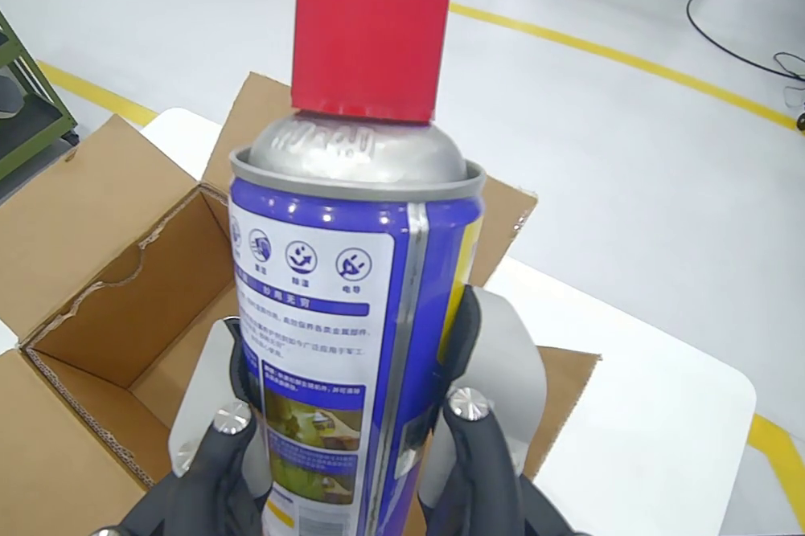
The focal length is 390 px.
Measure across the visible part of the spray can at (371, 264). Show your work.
Real size ≈ 5.5 cm
Opposite edges: (235, 258), (469, 269)
Apparent size = sqrt((469 - 235)^2 + (269 - 258)^2) = 234 px
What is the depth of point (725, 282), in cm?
113.2
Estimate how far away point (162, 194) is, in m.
0.39
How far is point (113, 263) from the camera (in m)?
0.37
